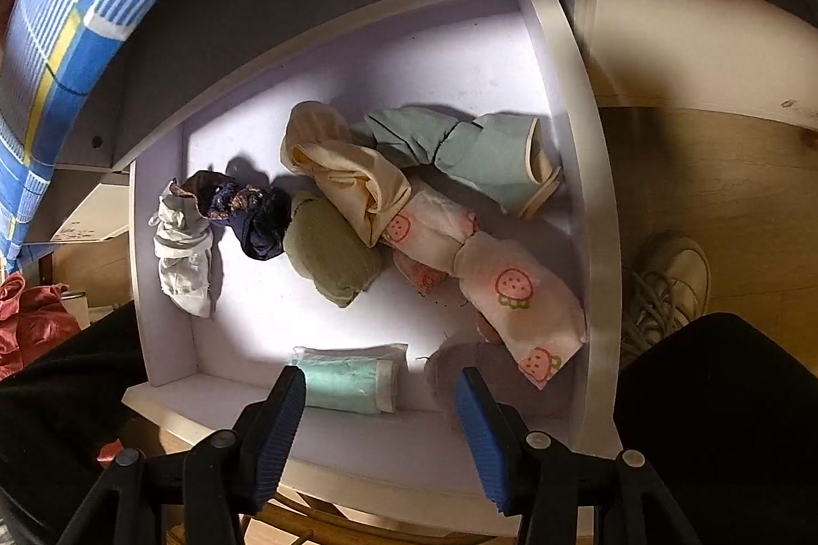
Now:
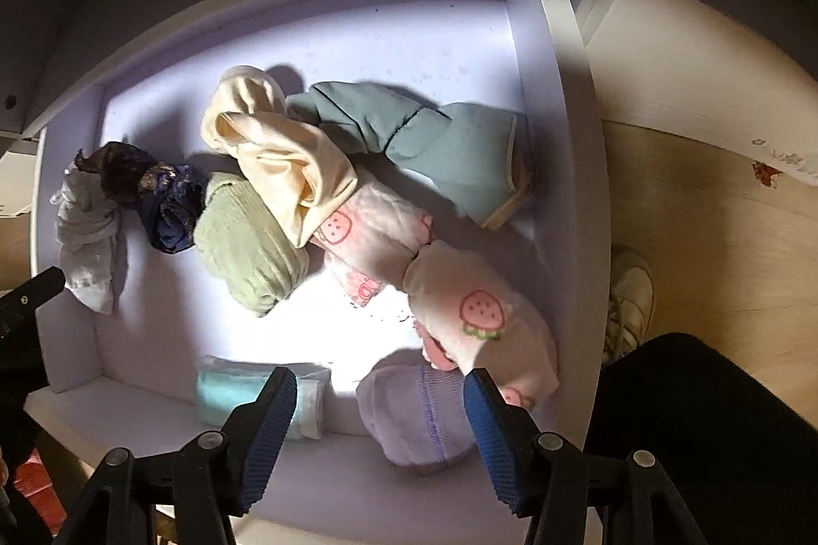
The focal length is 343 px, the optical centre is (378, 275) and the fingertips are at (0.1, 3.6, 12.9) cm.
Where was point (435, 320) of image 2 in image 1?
[479, 298]
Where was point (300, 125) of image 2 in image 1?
[360, 148]
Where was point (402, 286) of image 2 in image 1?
[454, 272]
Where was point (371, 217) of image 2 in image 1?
[425, 217]
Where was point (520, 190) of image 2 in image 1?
[545, 183]
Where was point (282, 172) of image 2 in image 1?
[350, 187]
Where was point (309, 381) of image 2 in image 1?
[384, 361]
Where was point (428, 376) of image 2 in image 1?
[482, 350]
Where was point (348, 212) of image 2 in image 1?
[406, 215]
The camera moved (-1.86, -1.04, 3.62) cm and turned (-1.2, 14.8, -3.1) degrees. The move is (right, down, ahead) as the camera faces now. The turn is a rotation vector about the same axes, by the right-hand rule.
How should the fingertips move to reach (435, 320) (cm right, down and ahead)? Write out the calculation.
In image 1: (479, 298)
Lens distortion: small
With the camera's turn undone = (479, 298) rotated by (1.2, -14.8, 3.1) degrees = (386, 293)
Disparity in x = 386 - 435 = -49 px
Pixels from centre = 386 - 378 = 8 px
Depth = (focal length · move right - pixels from centre · move ahead) / disparity = (343 · (-1.86) - 8 · 3.62) / (-49) = (-637.98 - 28.96) / (-49) = -666.94 / (-49) = 13.6 cm
Right of the camera = (x - centre x) · depth / focal length = (435 - 378) · 13.6 / 343 = 2.3 cm
Down from the camera = (y - centre y) · depth / focal length = (320 - 275) · 13.6 / 343 = 1.8 cm
From the fingertips = (right, down, depth) - fingertips = (2.3, 1.8, 13.6) - (0.1, 3.6, 12.9) = (2.2, -1.8, 0.7) cm
Between the fingers? maybe
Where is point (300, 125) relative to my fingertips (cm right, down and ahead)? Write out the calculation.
In image 1: (360, 148)
Lens distortion: too large to triangulate
Depth by eye ≈ 14.6 cm
Right of the camera ≈ -3.6 cm
Down from the camera ≈ -7.0 cm
From the fingertips = (right, down, depth) - fingertips = (-3.6, -7.0, 14.6) - (0.1, 3.6, 12.9) = (-3.7, -10.6, 1.7) cm
Between the fingers? no
